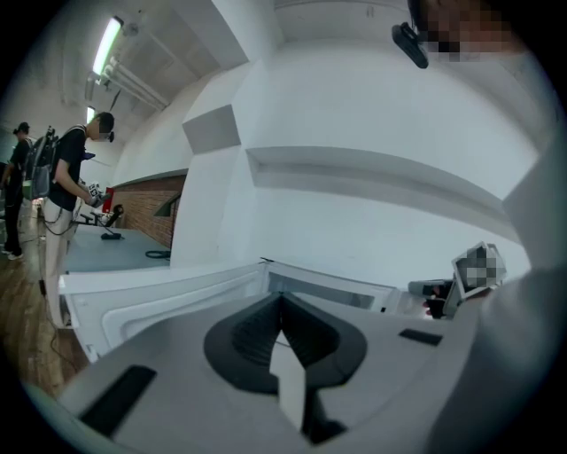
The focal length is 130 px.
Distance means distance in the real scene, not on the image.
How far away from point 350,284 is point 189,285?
0.323 metres

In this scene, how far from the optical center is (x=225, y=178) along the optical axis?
59.5 cm

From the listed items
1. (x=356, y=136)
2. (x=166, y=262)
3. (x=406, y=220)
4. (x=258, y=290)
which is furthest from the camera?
(x=166, y=262)

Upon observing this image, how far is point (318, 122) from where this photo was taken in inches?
20.17

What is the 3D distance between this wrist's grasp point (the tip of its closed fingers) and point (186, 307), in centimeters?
14.8

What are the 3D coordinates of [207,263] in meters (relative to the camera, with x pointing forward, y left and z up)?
(0.572, 0.354, -0.175)

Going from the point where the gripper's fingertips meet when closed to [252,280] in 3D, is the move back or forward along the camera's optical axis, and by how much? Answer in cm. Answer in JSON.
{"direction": "forward", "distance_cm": 18.2}

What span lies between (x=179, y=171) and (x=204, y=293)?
1.166 meters

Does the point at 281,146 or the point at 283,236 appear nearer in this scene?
the point at 281,146

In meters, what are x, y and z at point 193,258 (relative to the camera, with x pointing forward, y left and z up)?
(0.605, 0.458, -0.163)

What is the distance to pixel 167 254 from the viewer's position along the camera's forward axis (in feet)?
2.548

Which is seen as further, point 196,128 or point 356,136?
point 196,128

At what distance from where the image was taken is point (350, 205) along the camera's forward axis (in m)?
0.602

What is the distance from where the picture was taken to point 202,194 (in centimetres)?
63.4

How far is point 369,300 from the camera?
280mm

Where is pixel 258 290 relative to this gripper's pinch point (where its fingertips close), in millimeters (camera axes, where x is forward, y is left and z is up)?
(223, 73, -116)

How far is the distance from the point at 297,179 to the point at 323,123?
0.305m

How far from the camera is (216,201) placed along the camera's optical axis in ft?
1.953

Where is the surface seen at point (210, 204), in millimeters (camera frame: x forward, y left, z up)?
(606, 355, 111)

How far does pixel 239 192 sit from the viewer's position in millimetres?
649

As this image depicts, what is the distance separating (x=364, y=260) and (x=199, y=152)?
3.594 feet

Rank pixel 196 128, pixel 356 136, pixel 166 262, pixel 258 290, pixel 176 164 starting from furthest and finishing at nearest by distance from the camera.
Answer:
1. pixel 176 164
2. pixel 166 262
3. pixel 196 128
4. pixel 356 136
5. pixel 258 290

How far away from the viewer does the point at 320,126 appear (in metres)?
0.509

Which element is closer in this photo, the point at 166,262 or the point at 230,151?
the point at 230,151

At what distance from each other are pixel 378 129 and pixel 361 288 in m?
0.636

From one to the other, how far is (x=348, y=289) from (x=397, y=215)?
0.513 meters

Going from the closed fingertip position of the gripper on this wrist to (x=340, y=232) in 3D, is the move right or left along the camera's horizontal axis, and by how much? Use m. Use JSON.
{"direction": "right", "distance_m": 0.267}
